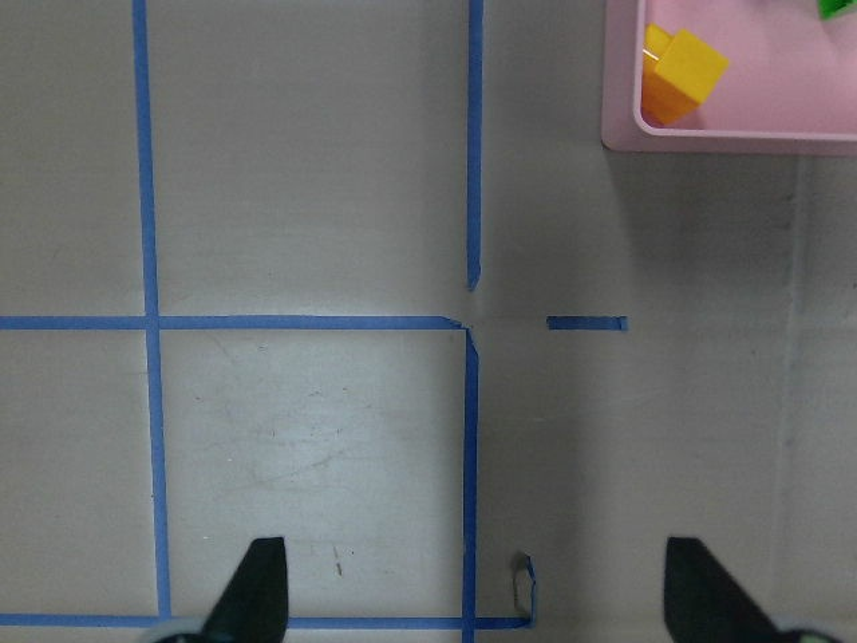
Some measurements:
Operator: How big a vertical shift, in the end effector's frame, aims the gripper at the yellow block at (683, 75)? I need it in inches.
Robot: 7.2 inches up
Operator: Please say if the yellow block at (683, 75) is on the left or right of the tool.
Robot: right
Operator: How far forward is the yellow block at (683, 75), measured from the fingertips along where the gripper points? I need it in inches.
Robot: 9.7 inches
